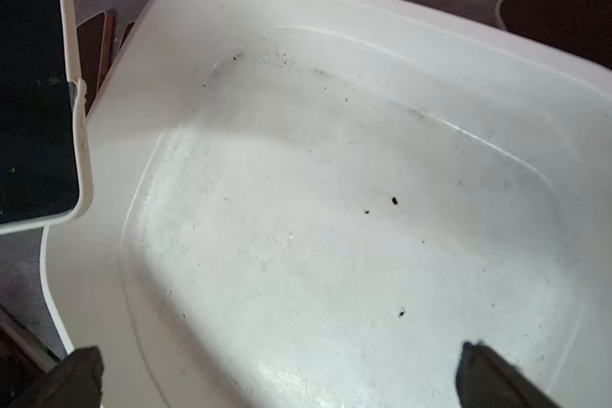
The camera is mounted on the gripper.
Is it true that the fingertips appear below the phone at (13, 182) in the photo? yes
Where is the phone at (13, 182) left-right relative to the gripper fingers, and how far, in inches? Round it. left by 5 inches
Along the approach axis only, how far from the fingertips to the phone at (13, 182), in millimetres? 109 millimetres
